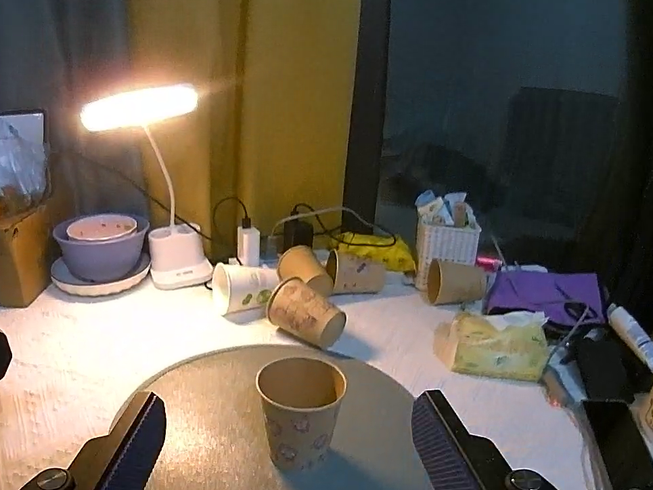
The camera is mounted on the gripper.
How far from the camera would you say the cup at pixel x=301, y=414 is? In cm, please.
29.6 centimeters.
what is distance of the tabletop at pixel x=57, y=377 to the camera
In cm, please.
43.0 centimeters.
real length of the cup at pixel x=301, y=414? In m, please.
0.096 meters.
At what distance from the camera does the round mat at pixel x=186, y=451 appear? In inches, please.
13.9 inches.
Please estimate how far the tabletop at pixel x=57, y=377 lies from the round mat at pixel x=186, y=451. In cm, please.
19.9 centimeters.
